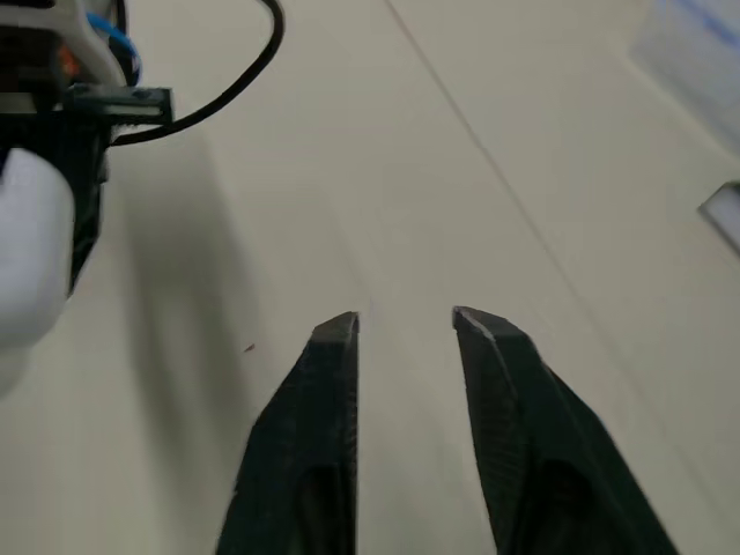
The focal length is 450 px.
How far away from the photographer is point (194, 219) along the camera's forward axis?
0.294m

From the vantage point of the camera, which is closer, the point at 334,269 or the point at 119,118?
the point at 119,118

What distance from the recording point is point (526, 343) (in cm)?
7.5

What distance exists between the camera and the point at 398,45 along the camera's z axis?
1.357 feet

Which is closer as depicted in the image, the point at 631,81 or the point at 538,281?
the point at 538,281

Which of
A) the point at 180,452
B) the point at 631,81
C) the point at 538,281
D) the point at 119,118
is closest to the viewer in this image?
the point at 119,118

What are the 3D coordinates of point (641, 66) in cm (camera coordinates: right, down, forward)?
(28.2, -22.3, 46.8)

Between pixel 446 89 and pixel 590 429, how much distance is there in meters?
0.384

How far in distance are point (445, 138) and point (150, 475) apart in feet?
1.022

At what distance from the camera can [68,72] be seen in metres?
0.147

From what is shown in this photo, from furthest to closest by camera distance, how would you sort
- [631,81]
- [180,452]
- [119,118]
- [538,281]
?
[631,81], [538,281], [180,452], [119,118]

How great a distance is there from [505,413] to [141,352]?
0.749 ft

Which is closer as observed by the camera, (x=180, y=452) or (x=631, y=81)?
(x=180, y=452)

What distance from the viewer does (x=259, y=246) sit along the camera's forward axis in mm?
291

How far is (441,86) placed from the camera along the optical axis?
398 millimetres

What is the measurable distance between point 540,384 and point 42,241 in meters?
0.103

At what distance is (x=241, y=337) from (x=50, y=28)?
6.43 inches

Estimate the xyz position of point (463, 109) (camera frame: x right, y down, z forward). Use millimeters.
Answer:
(79, -147, 391)

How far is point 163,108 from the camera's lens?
15.6 centimetres

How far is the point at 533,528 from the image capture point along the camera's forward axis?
0.064 meters

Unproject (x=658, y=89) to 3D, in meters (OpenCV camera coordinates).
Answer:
(0.291, -0.193, 0.454)

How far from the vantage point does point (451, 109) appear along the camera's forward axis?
1.275 feet

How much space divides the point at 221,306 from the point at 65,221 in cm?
16.0
